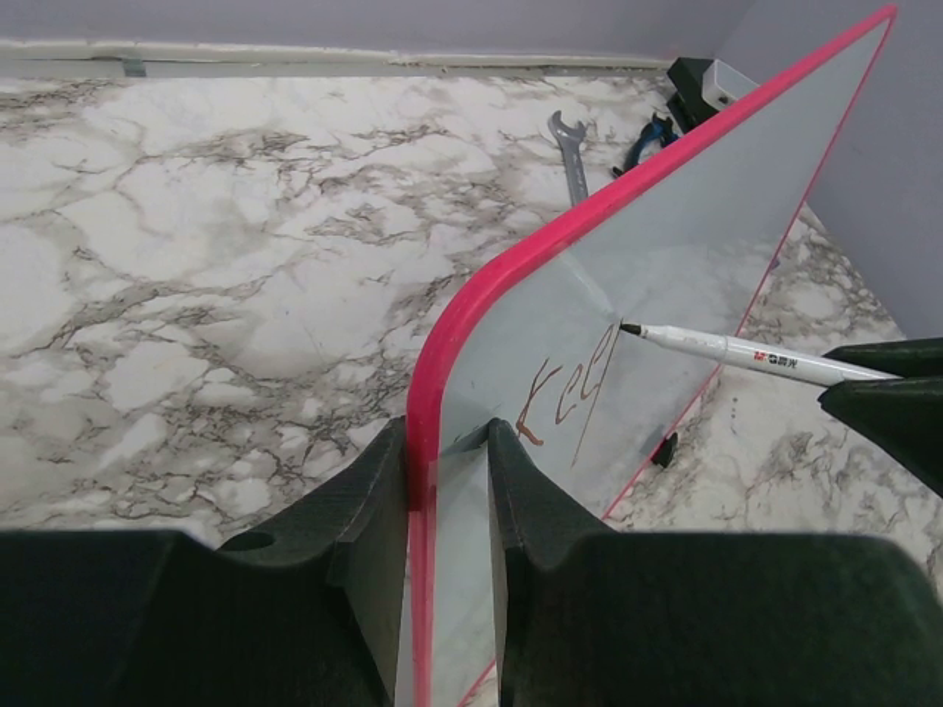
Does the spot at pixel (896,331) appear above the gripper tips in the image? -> yes
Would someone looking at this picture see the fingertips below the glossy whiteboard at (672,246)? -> yes
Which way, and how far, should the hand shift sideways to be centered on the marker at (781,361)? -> right 4.4 in
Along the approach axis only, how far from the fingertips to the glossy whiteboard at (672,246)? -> 3.0 in
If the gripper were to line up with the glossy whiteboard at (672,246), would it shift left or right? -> right
